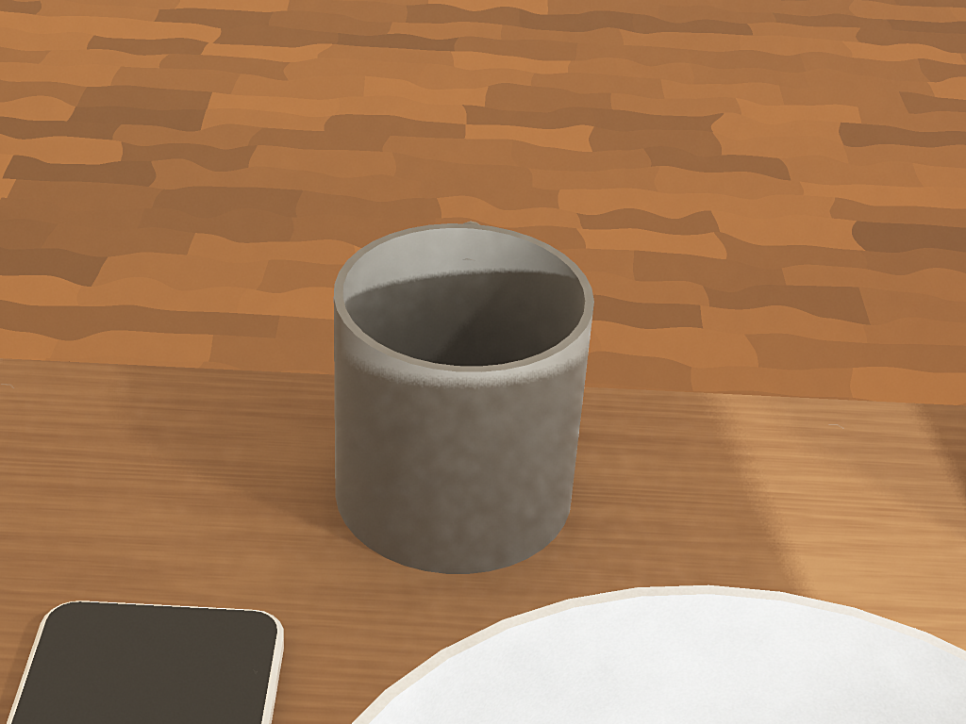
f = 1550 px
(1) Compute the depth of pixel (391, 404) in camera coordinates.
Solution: About 19.5 inches.
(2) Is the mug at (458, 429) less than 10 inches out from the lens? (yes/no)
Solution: No
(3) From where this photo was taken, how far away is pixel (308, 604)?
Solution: 20.4 inches from the camera.
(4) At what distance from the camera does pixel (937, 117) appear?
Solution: It's roughly 87.7 inches from the lens.
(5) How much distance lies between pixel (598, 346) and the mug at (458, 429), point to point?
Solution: It's about 49.4 inches.
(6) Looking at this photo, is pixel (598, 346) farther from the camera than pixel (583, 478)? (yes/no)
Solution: Yes
